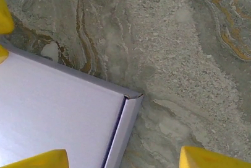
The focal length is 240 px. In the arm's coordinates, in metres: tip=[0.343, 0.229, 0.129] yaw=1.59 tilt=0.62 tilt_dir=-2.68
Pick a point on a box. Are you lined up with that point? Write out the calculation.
Box: pixel (16, 112)
Spot straight below the gripper: (163, 124)
Gap right in the picture ≈ -0.110 m
Gap up in the picture ≈ 0.013 m
Picture right, in the arm's axes = (cos(yaw), sin(yaw)) = (cos(1.59), sin(1.59)) = (-0.019, 1.000)
Picture up, in the arm's axes = (-sin(yaw), cos(yaw)) = (-1.000, -0.019)
Move = gap right × picture right + gap up × picture up = -0.110 × (-0.019, 1.000) + 0.013 × (-1.000, -0.019) = (-0.011, -0.110) m
Goal = tip + move = (0.343, 0.229) + (-0.011, -0.110) = (0.332, 0.119) m
Distance to move = √((-0.011)² + (-0.110)²) = 0.111 m
Lined up (within 0.02 m)? 0.111 ≥ 0.02, so no
